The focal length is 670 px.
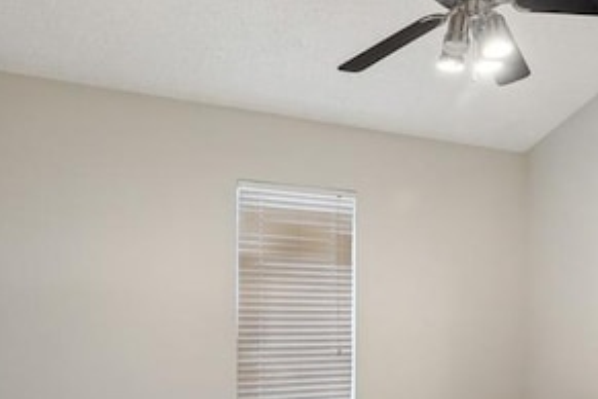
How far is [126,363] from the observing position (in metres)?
3.66

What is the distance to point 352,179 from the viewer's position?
14.4 ft

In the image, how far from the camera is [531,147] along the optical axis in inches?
193

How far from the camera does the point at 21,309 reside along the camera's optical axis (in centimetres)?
348

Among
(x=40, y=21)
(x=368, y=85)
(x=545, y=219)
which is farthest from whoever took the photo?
(x=545, y=219)

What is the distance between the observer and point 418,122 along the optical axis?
4.46 meters

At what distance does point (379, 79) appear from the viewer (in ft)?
13.0

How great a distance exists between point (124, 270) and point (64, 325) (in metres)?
0.42

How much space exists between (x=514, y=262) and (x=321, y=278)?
1.56 metres

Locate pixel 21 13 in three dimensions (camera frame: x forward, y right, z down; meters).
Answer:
(3.25, -1.23, -0.82)

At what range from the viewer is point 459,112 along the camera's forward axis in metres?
4.38

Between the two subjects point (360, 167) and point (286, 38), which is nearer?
point (286, 38)

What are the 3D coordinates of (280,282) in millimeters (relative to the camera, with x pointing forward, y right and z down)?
(4128, -106, 521)

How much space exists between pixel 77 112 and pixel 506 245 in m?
3.01

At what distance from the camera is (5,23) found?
3.29 meters

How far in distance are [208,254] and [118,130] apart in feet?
2.73

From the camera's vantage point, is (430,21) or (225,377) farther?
(225,377)

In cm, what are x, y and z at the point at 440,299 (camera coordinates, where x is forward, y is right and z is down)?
(456, 99, 70)

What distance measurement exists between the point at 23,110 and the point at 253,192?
1301 mm

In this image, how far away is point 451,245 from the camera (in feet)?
15.2

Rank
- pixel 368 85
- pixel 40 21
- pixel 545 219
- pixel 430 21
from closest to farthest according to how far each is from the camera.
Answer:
1. pixel 430 21
2. pixel 40 21
3. pixel 368 85
4. pixel 545 219

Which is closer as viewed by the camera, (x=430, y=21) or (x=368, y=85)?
(x=430, y=21)

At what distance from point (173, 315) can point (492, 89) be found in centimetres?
235
